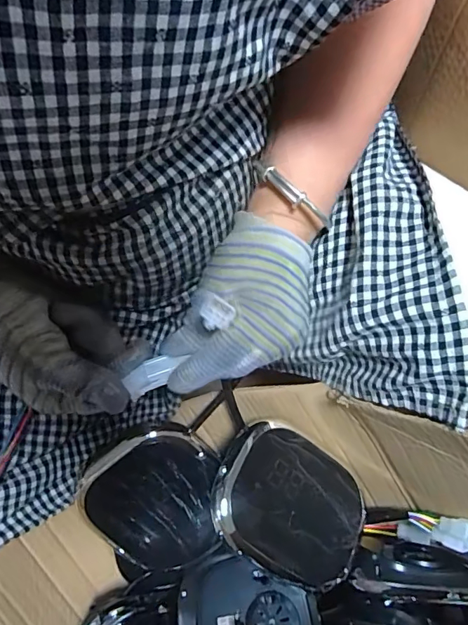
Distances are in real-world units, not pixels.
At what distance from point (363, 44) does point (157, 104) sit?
0.156m

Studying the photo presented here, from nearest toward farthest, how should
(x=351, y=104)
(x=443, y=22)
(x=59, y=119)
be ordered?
(x=59, y=119) < (x=351, y=104) < (x=443, y=22)

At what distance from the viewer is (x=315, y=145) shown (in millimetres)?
318

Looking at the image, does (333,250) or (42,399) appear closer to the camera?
(42,399)

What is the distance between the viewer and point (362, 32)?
0.965ft

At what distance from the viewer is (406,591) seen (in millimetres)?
381

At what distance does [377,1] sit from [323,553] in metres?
0.372

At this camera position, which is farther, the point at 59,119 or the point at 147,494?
the point at 147,494

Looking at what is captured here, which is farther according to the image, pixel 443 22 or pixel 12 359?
pixel 443 22

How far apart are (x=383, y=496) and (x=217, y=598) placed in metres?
0.180

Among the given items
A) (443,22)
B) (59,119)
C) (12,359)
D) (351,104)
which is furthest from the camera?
(443,22)

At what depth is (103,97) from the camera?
201 millimetres

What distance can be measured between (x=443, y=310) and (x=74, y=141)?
0.696ft

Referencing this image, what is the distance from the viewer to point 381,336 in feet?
0.993

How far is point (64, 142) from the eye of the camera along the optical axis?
0.707 feet

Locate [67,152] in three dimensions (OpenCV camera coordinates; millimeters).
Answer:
(-76, -73, 221)

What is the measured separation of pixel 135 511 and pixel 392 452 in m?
0.218

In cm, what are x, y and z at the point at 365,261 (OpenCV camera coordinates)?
(8.4, -3.2, 30.1)

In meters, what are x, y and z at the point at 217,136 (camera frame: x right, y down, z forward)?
(-0.010, -0.108, 0.299)

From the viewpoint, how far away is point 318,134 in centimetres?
31.6

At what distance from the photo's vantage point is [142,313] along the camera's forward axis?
0.369 m

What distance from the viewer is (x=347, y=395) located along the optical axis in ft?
1.152

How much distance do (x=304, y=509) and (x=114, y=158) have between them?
0.305m
